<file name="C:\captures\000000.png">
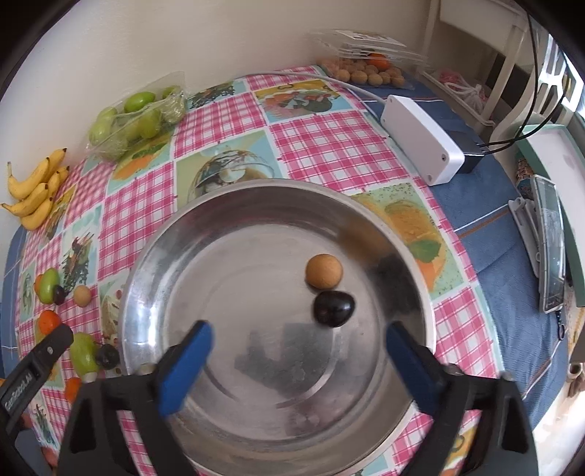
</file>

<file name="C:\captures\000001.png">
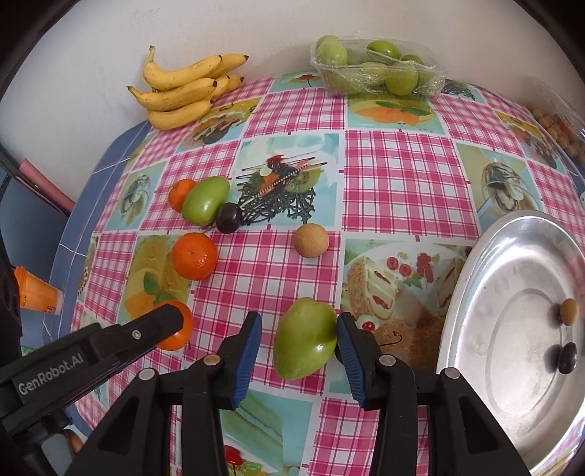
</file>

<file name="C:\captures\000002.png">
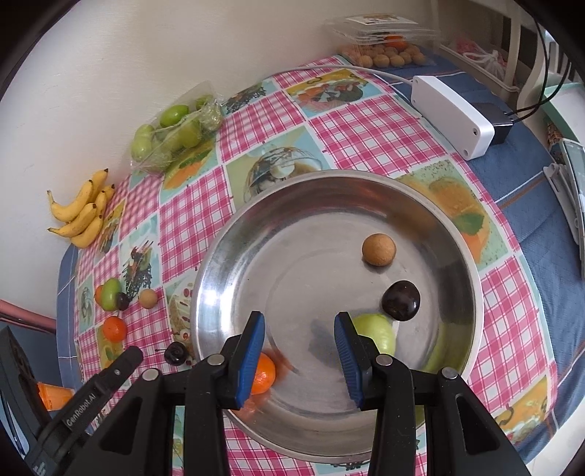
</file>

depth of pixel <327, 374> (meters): 0.167
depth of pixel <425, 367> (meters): 0.141
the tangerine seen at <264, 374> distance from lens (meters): 0.158
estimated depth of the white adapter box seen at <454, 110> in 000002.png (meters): 0.153
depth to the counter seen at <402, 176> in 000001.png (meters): 0.180
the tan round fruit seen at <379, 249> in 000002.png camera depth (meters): 0.163
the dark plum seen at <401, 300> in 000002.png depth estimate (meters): 0.146
